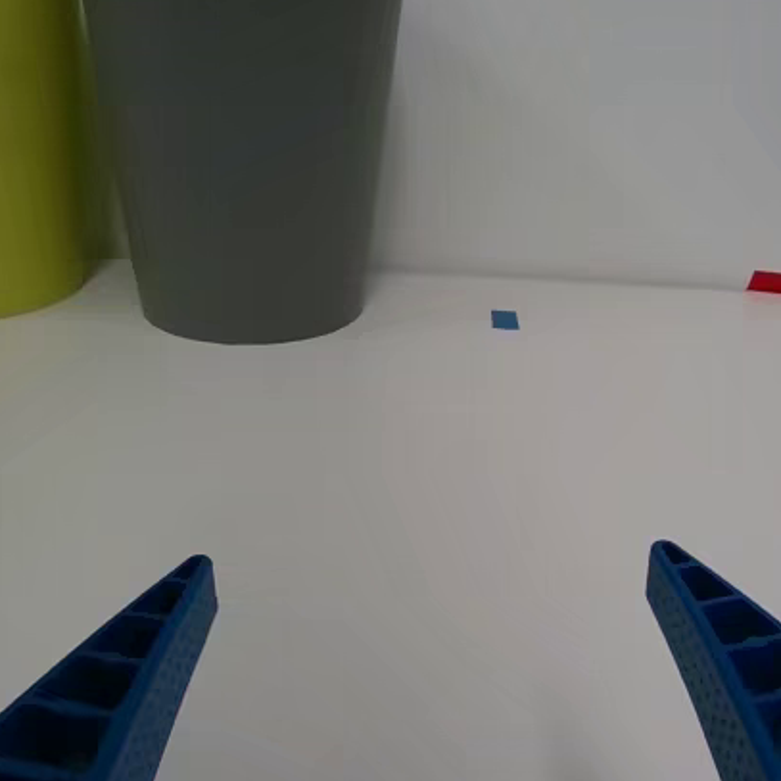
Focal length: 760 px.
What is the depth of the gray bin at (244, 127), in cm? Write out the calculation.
Actual size ≈ 16.7 cm
Edge pixels: (104, 126), (379, 161)
Size in pixels = √((379 - 104)² + (161 - 126)²) = 277 px
Depth = focal length · actual size / size in pixels = 760 · 16.7 / 277 = 45.8 cm
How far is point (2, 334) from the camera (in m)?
0.473
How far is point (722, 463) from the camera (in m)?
0.381
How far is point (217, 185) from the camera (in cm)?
43.5
